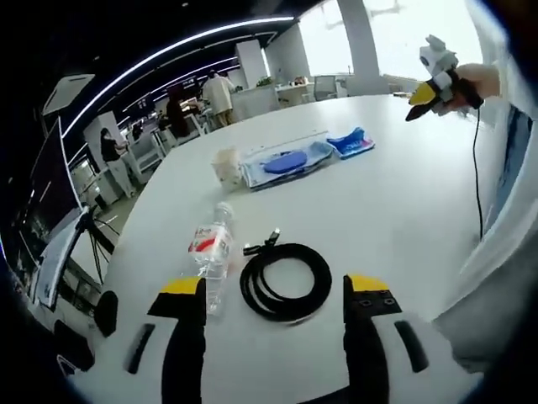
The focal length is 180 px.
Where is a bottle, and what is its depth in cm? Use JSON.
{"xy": [210, 248], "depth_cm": 20.8}
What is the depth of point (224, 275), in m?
0.214
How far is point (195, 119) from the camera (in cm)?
218.6
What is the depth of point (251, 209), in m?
0.318
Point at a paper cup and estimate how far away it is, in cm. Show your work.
Location: (224, 163)
Edges: (215, 172), (239, 168)
Size in pixels = sqrt((239 - 215)^2 + (172 - 168)^2) = 24 px
Real size ≈ 5.4 cm
Depth = focal length * real size / size in pixels = 180 * 5.4 / 24 = 40.5 cm
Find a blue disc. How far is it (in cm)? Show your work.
Location: (292, 160)
Edges: (266, 170), (306, 155)
Size in pixels = sqrt((306 - 266)^2 + (170 - 155)^2) = 43 px
Real size ≈ 10.0 cm
Depth = focal length * real size / size in pixels = 180 * 10.0 / 43 = 41.9 cm
